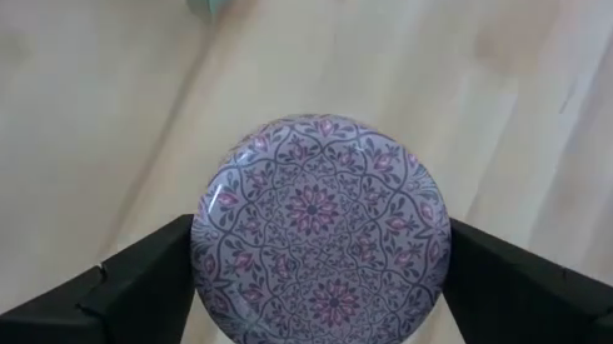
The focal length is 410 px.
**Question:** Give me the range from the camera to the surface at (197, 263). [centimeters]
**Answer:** The depth is 9.3 centimeters.

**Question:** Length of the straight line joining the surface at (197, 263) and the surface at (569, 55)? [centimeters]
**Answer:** That's roughly 31.2 centimeters.

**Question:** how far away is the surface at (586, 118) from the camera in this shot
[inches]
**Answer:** It's roughly 11.7 inches from the lens.

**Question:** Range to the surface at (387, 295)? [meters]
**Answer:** I'd say 0.095 meters.

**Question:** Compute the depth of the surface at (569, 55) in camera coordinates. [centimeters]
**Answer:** The depth is 29.6 centimeters.

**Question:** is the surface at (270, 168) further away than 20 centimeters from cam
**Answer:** no

